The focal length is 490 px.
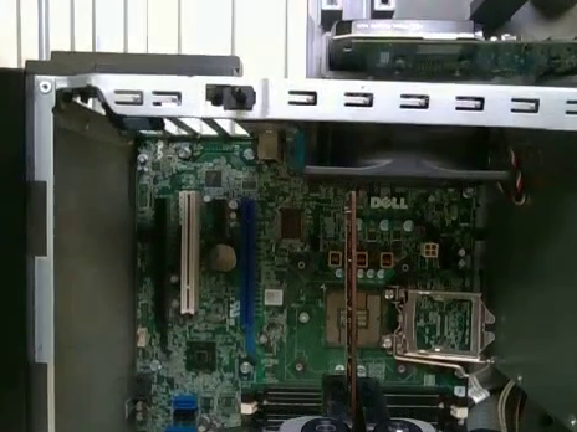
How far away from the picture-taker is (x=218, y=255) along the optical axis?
352mm

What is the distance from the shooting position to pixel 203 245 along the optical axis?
14.01 inches

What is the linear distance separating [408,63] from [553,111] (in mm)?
138

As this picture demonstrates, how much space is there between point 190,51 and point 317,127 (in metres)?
0.195

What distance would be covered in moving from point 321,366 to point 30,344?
0.206 m

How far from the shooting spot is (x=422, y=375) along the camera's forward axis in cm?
35.1

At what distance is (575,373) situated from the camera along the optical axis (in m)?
0.220

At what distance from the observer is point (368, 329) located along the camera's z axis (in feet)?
1.149

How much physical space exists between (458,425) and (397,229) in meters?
0.147

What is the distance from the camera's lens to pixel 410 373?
351 mm

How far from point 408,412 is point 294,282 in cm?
12.6

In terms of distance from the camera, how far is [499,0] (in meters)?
0.322

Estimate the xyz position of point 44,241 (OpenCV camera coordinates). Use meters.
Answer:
(-0.102, 0.011, 0.210)

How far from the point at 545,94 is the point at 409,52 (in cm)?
12.1

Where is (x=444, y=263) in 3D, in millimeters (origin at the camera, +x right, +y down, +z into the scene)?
(113, 35, 347)

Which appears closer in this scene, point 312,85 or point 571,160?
point 312,85

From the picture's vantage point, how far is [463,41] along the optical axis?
281 mm

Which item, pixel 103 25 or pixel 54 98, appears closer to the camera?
pixel 54 98

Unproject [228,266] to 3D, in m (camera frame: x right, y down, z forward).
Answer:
(-0.043, 0.036, 0.353)

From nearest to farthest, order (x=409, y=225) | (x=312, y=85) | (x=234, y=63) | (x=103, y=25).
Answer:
(x=312, y=85)
(x=234, y=63)
(x=409, y=225)
(x=103, y=25)

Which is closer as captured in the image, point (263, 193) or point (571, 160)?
point (571, 160)

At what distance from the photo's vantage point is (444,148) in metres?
0.209

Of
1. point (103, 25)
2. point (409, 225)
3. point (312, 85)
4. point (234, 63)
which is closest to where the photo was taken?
point (312, 85)
